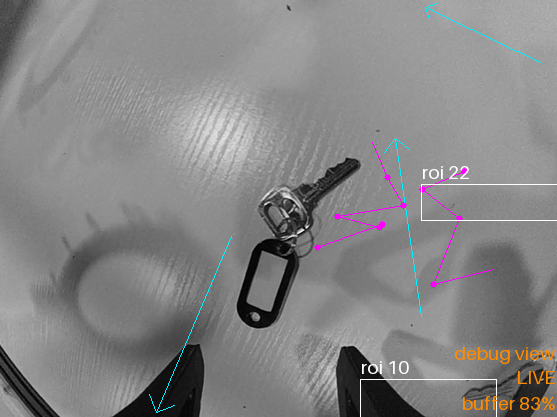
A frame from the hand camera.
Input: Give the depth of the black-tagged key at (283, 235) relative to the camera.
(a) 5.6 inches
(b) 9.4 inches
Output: a
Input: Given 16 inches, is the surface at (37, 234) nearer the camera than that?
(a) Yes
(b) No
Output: a
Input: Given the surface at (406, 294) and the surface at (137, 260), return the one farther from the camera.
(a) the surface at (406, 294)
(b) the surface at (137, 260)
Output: b
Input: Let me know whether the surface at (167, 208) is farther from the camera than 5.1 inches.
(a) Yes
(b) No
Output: a
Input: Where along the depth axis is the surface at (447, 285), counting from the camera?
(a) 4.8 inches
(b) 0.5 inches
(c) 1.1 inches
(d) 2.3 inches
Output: a
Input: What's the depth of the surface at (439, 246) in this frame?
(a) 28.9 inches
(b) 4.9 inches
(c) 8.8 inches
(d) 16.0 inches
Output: b
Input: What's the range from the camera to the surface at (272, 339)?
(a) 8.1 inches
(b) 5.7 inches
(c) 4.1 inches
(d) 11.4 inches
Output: b
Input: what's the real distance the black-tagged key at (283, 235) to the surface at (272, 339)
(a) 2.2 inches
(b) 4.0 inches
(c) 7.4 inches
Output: a
